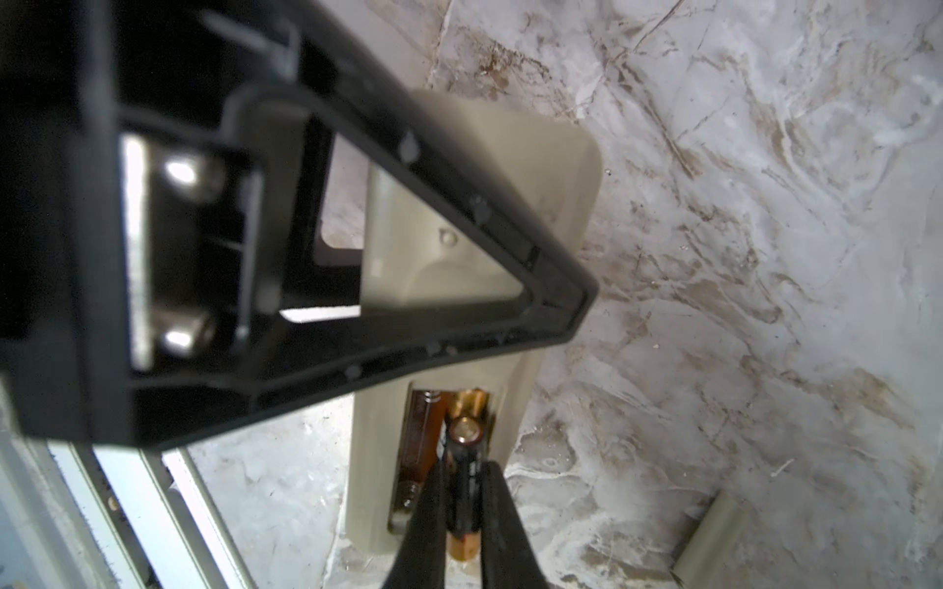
Please indicate whether the pale cream strip at x=715, y=530 is to the right or left of the gripper jaws in the image.
[1] left
[2] right
2
In the frame, which way do you look from the pale cream strip at x=715, y=530 to find the remote control at x=540, y=168: down or up?
[1] up
[2] down
1
The pale cream strip at x=715, y=530 is fixed in place; which horizontal direction should the remote control at x=540, y=168 be shifted to reach it?
[1] right
[2] left
1
Could you work out how the pale cream strip at x=715, y=530 must move to reach the black battery at x=465, y=459, in terms of the camera's left/right, up/down and forward/back?
[1] right: 15.1 cm, then up: 9.6 cm, then back: 11.7 cm
[2] right: 15.1 cm, then down: 9.6 cm, then back: 11.7 cm
[3] left: 15.1 cm, then down: 9.6 cm, then back: 11.7 cm
[4] left: 15.1 cm, then up: 9.6 cm, then back: 11.7 cm
4
